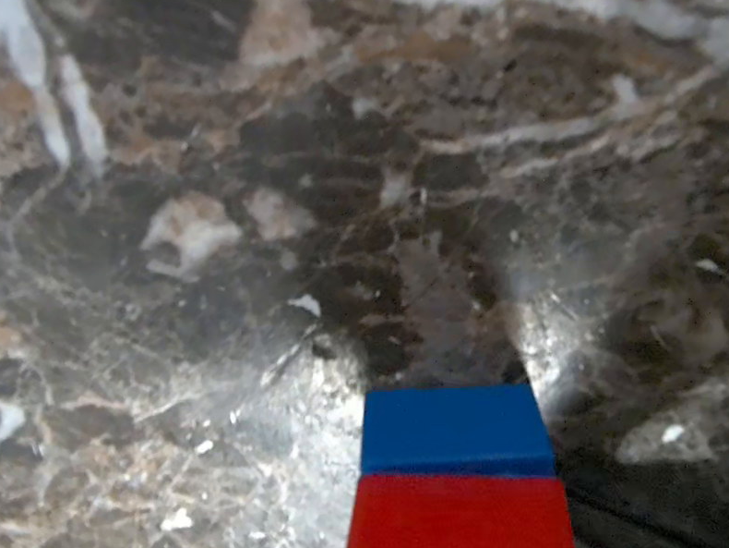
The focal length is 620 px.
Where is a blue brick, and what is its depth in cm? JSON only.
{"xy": [456, 427], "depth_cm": 10.6}
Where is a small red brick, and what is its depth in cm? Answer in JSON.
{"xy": [460, 544], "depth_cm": 8.6}
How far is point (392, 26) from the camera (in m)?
0.095
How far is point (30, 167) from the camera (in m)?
0.100
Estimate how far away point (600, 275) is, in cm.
11.1
